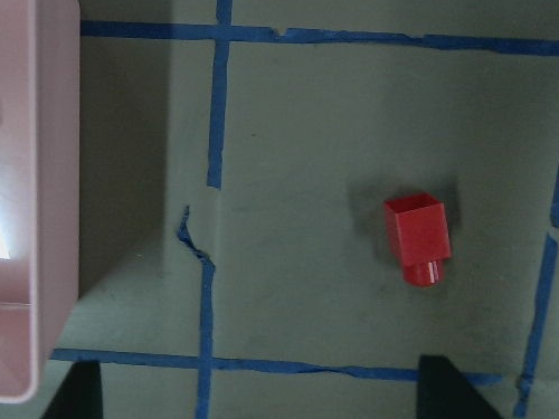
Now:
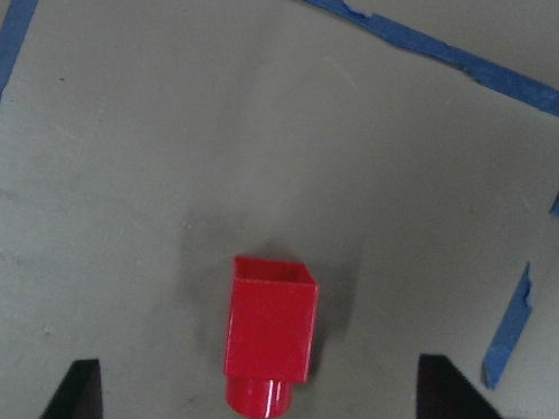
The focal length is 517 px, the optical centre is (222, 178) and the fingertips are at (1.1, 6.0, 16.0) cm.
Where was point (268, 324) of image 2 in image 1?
[421, 232]
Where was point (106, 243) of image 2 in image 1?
[306, 218]
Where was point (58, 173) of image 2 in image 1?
[267, 188]
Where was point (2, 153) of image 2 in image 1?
[232, 187]
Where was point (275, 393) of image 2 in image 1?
[434, 268]
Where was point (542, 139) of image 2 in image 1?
[549, 72]
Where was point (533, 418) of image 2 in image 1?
out of view
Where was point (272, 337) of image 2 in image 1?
[425, 239]
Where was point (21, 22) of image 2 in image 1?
[221, 111]
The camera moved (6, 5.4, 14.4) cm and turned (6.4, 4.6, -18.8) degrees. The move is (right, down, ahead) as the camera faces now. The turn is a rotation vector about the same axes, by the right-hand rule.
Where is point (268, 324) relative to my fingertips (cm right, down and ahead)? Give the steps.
In image 1: (421, 232)
Lens distortion: small
With the camera's turn undone = (421, 232) rotated by (-6.4, -4.6, 18.8) degrees = (343, 343)
Parallax in x = 343 − 268 = 75 px
Pixels from centre = 343 − 222 = 121 px
Depth = (focal length × move right − pixels from centre × move ahead) / parallax = (517 × 6 − 121 × 14.4) / 75 = (3102 − 1742.4) / 75 = 1359.6 / 75 = 18.1 cm
Right of the camera = (x − centre x) × depth / focal length = (268 − 222) × 18.1 / 517 = 1.6 cm
Down from the camera = (y − centre y) × depth / focal length = (324 − 178) × 18.1 / 517 = 5.1 cm
From the fingertips = (right, down, depth) − fingertips = (1.6, 5.1, 18.1) − (1.1, 6.0, 16.0) = (0.5, -0.9, 2.1) cm
If I closed now, would that point be between the fingertips? no
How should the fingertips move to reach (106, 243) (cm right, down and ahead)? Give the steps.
In image 1: (306, 218)
Lens distortion: small
With the camera's turn undone = (306, 218) rotated by (-6.4, -4.6, 18.8) degrees = (239, 294)
Parallax in x = 239 − 106 = 133 px
Pixels from centre = 239 − 222 = 17 px
Depth = (focal length × move right − pixels from centre × move ahead) / parallax = (517 × 6 − 17 × 14.4) / 133 = (3102 − 244.8) / 133 = 2857.2 / 133 = 21.5 cm
Right of the camera = (x − centre x) × depth / focal length = (106 − 222) × 21.5 / 517 = -4.8 cm
Down from the camera = (y − centre y) × depth / focal length = (243 − 178) × 21.5 / 517 = 2.7 cm
From the fingertips = (right, down, depth) − fingertips = (-4.8, 2.7, 21.5) − (1.1, 6.0, 16.0) = (-5.9, -3.3, 5.5) cm
If I closed now, would that point be between the fingertips? no
